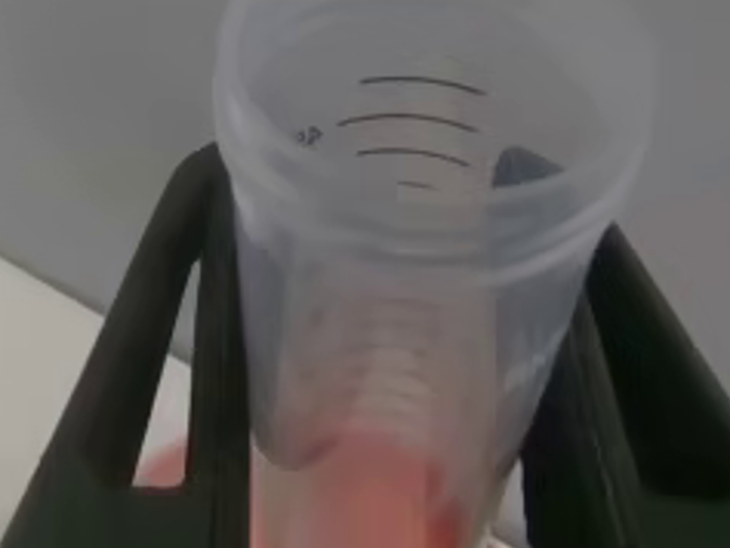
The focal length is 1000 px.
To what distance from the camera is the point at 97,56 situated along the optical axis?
1.122ft

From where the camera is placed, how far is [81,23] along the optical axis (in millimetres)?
335

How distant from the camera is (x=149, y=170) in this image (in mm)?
366

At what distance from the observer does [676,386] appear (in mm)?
91

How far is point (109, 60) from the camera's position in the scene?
1.121 feet
